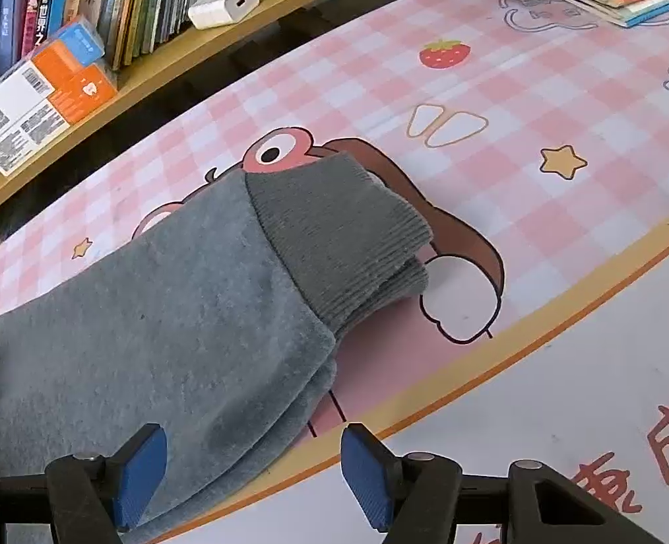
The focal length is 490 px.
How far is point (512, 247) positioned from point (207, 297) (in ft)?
0.456

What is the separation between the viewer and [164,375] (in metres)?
0.206

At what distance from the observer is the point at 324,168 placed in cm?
21.7

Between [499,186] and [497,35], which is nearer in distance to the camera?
[499,186]

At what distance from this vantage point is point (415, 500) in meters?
0.076

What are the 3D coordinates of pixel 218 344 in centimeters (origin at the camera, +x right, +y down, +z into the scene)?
(-4.8, 3.0, 20.0)

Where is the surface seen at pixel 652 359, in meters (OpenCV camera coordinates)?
(0.125, 0.029, 0.161)

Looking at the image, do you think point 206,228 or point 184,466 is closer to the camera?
point 184,466

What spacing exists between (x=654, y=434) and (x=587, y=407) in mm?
29

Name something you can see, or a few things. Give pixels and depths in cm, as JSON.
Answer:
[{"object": "bookshelf", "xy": [179, 67], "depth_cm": 40.6}, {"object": "desk", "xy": [565, 96], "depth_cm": 26.2}]

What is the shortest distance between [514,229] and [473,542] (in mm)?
136

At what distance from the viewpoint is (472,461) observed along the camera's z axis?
6.49 inches

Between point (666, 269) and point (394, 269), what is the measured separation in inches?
4.87

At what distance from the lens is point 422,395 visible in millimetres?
188

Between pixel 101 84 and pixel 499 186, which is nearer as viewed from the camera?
pixel 499 186

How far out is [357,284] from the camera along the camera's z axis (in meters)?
0.179

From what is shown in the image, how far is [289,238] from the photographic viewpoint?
0.661 ft

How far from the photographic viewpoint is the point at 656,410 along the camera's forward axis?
15.0 cm
